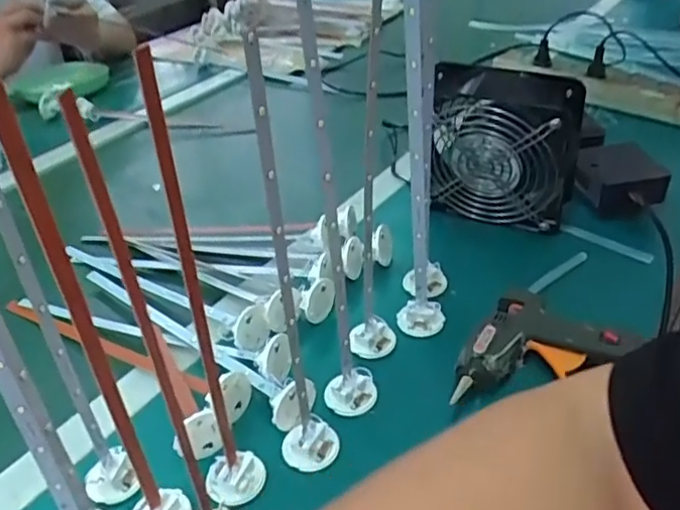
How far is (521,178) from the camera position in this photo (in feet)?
1.894

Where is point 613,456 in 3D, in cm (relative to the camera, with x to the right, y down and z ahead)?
(11.8, 8.6, 27.2)

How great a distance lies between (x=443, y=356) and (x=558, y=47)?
2.040ft

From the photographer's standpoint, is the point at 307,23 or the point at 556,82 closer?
the point at 556,82

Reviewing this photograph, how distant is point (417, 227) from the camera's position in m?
0.477

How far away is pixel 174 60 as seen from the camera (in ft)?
3.381

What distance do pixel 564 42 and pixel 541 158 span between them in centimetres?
45.0

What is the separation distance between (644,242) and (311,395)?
0.346 m

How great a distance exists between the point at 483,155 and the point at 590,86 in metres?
0.323

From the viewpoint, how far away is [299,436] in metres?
0.432

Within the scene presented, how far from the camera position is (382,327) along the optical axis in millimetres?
515

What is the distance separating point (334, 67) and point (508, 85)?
1.681ft

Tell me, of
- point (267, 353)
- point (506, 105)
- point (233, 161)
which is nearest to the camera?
point (267, 353)

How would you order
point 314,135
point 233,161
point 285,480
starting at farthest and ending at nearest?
1. point 314,135
2. point 233,161
3. point 285,480

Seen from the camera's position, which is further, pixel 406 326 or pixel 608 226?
pixel 608 226

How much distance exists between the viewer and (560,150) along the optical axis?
21.71 inches

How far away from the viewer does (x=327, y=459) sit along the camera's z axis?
0.432m

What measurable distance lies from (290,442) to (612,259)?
346mm

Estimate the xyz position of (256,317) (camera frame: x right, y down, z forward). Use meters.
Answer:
(-0.066, 0.050, 0.505)

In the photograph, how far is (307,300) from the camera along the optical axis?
1.711ft

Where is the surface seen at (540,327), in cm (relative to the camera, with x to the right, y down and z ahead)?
(15.5, 5.6, 48.9)

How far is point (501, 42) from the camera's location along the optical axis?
1025 millimetres

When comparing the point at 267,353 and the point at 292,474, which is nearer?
the point at 292,474
